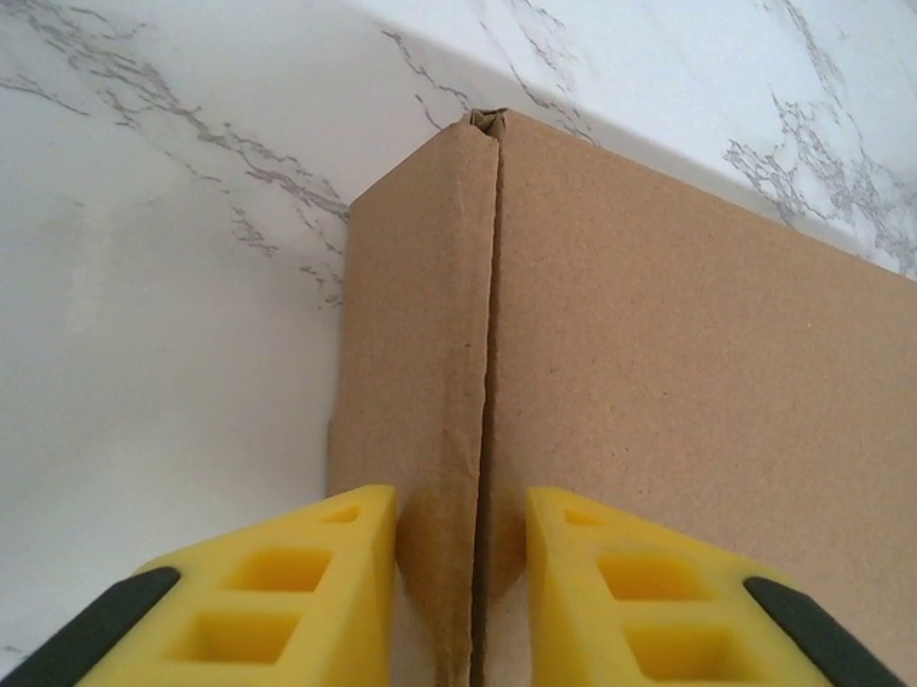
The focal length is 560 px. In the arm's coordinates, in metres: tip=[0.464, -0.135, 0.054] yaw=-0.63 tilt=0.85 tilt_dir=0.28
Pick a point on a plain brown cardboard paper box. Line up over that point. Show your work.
Plain brown cardboard paper box: pixel (570, 321)
Going straight down, the gripper lands at: (462, 515)
Error right in the picture ≈ 0.017 m
Error up in the picture ≈ 0.035 m
Picture right, in the arm's axes = (cos(yaw), sin(yaw)) = (cos(-0.63), sin(-0.63)) = (0.808, -0.589)
Picture up, in the arm's axes = (-sin(yaw), cos(yaw)) = (0.589, 0.808)
Move = error right · picture right + error up · picture up = 0.017 · (0.808, -0.589) + 0.035 · (0.589, 0.808) = (0.034, 0.018) m
Target = tip + move = (0.464, -0.135) + (0.034, 0.018) = (0.498, -0.117) m
Length of the move = √(0.034² + 0.018²) = 0.038 m
Lined up before moving (within 0.02 m)? 0.038 ≥ 0.02, so no
